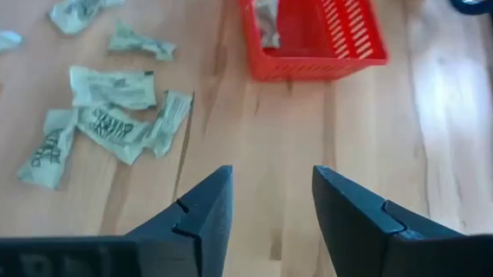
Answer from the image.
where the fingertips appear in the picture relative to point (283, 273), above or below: above
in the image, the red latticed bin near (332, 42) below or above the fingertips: above
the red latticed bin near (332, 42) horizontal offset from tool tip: right: 7cm
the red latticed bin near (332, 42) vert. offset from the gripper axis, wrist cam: up: 4cm
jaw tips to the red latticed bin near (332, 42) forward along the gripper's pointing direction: 20cm
